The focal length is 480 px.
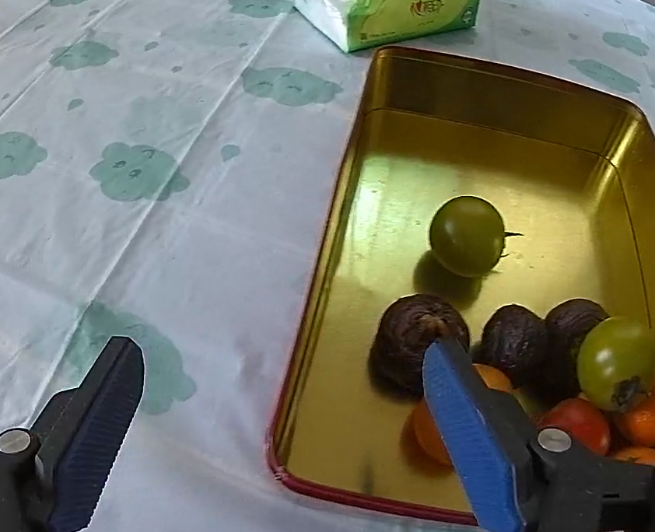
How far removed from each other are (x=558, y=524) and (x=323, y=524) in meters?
0.126

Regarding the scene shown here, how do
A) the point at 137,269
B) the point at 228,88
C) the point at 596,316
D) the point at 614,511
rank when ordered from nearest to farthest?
the point at 614,511, the point at 596,316, the point at 137,269, the point at 228,88

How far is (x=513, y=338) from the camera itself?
0.175 meters

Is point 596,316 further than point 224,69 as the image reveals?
No

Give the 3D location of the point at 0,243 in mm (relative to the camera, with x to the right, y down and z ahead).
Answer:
(-183, -9, 225)

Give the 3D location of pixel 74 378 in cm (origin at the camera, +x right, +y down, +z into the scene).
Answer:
(-11.1, 5.3, 18.8)

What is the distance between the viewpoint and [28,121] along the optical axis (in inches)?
11.19

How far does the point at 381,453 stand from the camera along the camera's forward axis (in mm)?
180

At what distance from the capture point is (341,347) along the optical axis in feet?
0.672

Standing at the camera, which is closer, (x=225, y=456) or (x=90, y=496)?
(x=90, y=496)

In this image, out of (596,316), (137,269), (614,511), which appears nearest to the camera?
(614,511)

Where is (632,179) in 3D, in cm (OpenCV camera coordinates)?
(19.2, -4.8, 25.2)

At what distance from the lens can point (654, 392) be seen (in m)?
0.159

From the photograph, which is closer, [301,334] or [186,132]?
[301,334]

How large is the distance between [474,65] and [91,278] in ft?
0.792

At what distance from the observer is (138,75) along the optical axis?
1.031 feet

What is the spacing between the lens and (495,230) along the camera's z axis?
0.686 ft

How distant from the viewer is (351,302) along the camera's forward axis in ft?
0.714

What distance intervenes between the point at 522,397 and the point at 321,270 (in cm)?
10.6

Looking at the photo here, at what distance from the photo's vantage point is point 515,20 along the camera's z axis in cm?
38.9

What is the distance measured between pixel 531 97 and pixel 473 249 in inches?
4.84

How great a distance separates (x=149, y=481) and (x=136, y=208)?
0.144m

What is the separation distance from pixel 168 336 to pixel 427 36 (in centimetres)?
30.6
